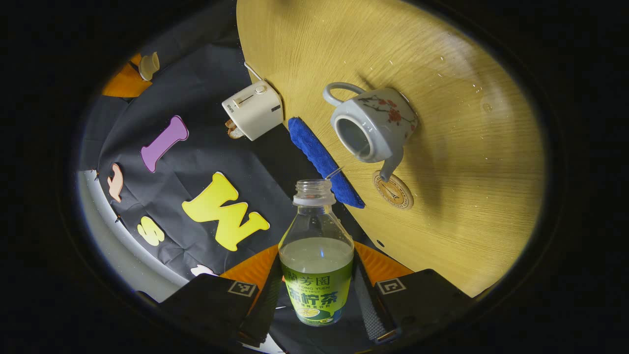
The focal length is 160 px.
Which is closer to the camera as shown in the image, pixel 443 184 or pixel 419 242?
pixel 443 184

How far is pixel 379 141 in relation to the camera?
9.6cm

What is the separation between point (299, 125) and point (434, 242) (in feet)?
1.430

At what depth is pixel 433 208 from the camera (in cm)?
16.6

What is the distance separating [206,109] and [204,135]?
0.118 meters

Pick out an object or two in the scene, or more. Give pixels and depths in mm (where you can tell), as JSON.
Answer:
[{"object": "uncapped water bottle", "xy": [316, 255]}, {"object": "lidless teapot", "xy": [373, 129], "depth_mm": 92}, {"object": "coaster", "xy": [393, 191], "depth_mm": 241}, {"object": "wooden table", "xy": [467, 147]}]

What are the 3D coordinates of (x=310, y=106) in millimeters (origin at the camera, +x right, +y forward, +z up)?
(-7, 272, 159)

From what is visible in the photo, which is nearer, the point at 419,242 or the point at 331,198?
the point at 331,198

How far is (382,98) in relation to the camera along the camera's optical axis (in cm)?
9.2

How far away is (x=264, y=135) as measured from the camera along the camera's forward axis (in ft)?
1.761

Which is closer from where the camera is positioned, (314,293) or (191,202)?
(314,293)

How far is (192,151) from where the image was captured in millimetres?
464

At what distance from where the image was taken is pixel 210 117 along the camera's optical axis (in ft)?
1.510

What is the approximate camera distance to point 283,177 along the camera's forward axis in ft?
1.890

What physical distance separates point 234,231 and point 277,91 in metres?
0.607

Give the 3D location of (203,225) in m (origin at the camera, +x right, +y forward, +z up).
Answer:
(-0.482, 0.521, -0.232)

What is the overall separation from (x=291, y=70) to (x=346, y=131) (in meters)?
0.198

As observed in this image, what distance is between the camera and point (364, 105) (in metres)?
0.089
